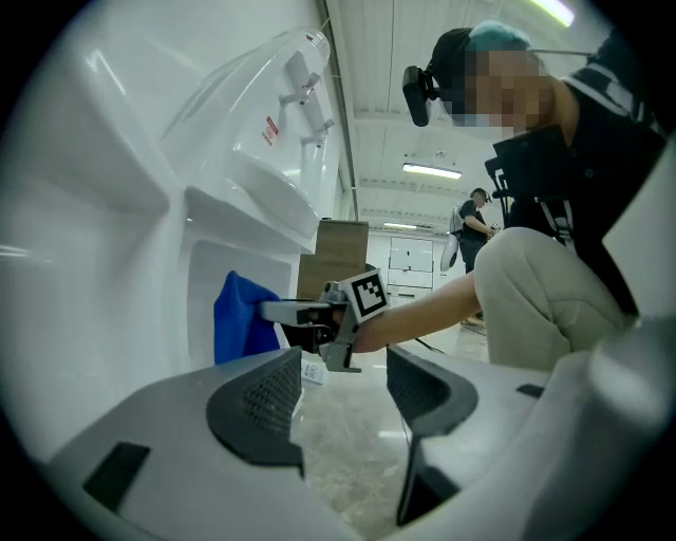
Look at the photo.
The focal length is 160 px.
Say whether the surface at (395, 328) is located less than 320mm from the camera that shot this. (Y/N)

Y

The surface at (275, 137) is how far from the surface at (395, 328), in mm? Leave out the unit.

374

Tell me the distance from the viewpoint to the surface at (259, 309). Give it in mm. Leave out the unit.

211

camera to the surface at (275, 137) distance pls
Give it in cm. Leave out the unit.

21.3

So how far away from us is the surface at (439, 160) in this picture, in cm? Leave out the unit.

204.5

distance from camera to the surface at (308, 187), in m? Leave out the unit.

0.349

